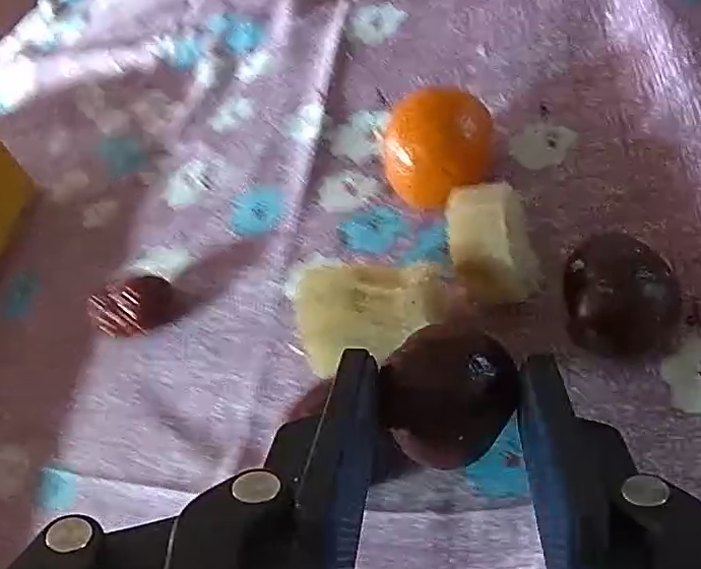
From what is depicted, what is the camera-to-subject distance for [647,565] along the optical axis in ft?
0.218

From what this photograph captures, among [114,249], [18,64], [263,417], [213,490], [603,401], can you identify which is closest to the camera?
[213,490]

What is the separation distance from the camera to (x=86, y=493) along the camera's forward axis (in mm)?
183

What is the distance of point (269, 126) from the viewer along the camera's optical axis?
0.239 meters

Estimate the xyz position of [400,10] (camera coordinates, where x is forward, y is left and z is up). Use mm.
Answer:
(247, -19, 116)

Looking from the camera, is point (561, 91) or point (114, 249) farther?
point (114, 249)

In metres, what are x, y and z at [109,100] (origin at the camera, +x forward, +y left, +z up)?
(0.321, 0.138, 0.098)

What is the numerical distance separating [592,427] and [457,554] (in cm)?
5.5

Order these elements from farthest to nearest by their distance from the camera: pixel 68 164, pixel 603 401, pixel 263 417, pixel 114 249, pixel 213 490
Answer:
pixel 68 164
pixel 114 249
pixel 263 417
pixel 603 401
pixel 213 490

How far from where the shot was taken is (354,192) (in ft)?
0.665

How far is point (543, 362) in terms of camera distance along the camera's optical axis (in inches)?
4.41

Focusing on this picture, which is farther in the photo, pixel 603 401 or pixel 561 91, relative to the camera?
pixel 561 91

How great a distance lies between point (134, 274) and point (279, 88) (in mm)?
100

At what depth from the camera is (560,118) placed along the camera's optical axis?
185mm

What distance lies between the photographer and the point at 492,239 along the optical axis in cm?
14.2

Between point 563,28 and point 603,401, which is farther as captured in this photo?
point 563,28

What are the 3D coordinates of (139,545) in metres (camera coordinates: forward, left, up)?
(0.076, 0.029, -0.035)

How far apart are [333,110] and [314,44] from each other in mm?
49

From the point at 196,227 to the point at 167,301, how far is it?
1.31 inches

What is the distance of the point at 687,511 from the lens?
0.234 feet

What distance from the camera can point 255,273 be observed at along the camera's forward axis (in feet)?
0.661

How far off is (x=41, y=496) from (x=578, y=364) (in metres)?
0.178

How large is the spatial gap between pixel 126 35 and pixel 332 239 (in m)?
0.267
